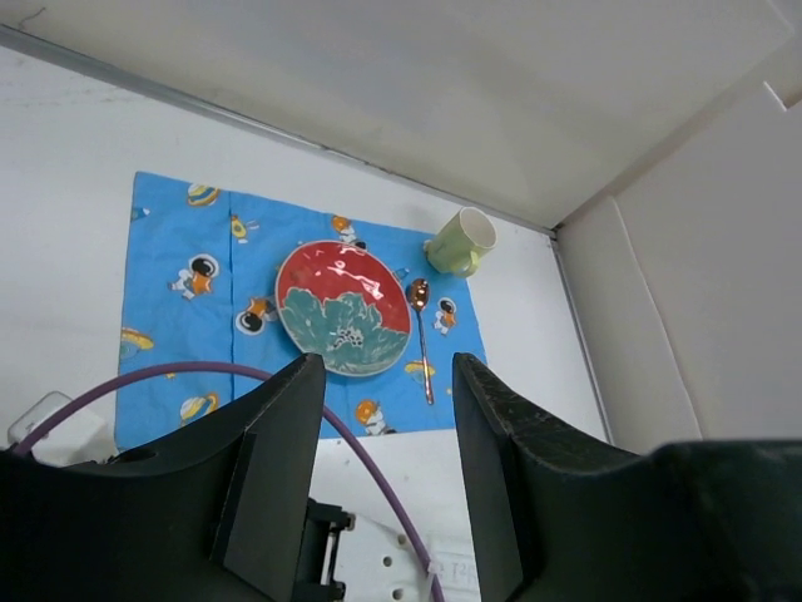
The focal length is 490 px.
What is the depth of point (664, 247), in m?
0.966
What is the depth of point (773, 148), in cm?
82.1
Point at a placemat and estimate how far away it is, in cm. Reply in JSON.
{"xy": [176, 329], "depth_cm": 58.3}
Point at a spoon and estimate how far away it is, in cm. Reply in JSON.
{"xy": [419, 295], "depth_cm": 81.7}
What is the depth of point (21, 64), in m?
0.622
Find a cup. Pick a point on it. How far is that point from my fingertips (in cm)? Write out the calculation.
Where the fingertips would meet: at (385, 361), depth ≈ 14.9 cm
Cup: at (461, 240), depth ≈ 79.7 cm
Forward = object depth − fingertip depth = 79.7 − 14.9 = 64.8 cm
Right of the fingertips ≈ 9.9 cm
Down from the fingertips ≈ -12.6 cm
Straight-line distance = √(forward² + right² + down²) = √(64.8² + 9.9² + (-12.6)²) = 66.8 cm
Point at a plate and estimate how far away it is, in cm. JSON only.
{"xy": [343, 309], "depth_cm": 72.0}
